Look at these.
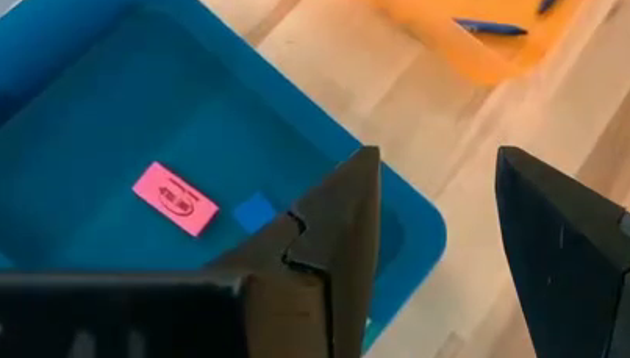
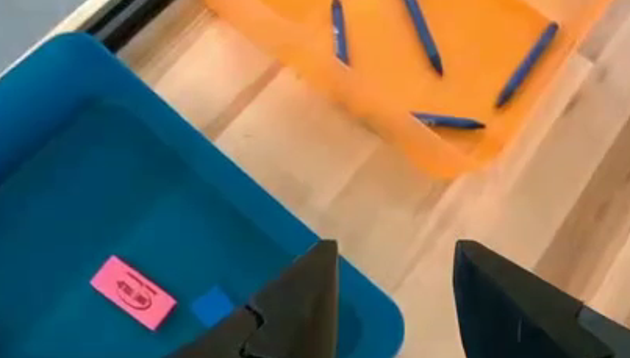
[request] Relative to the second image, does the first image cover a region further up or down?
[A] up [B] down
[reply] [B]
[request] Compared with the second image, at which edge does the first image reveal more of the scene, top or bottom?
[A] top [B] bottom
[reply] [B]
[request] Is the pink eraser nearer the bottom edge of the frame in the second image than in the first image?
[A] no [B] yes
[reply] [B]
